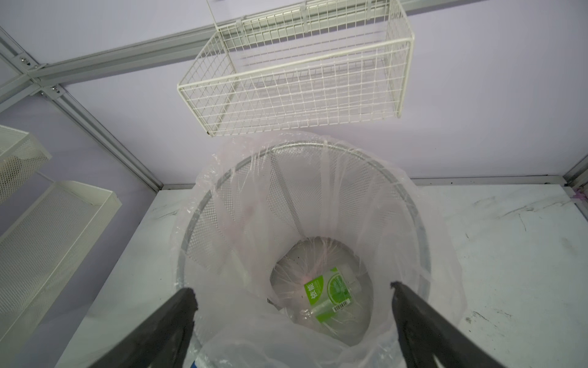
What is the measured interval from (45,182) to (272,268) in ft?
1.846

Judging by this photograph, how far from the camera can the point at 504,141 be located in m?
0.442

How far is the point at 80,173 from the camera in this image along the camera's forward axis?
1.837 feet

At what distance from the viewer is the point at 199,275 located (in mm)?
226

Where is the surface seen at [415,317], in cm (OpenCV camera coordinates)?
(4.5, 4.7, 7.5)

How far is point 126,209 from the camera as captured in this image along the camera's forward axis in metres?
0.672

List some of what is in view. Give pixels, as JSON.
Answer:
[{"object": "white wire basket", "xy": [295, 80]}]

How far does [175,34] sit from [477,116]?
596mm

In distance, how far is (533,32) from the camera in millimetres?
303

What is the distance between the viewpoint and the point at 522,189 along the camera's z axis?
18.42 inches

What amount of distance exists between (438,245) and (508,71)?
14.34 inches

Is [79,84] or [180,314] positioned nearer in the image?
[180,314]

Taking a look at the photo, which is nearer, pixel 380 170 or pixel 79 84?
pixel 380 170

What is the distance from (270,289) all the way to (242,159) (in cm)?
27.7

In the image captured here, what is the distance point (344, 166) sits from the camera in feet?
1.026

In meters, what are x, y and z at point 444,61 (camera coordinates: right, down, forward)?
(0.259, -0.183, 0.347)

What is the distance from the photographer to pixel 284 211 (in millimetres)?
414

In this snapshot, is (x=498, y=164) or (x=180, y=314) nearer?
(x=180, y=314)
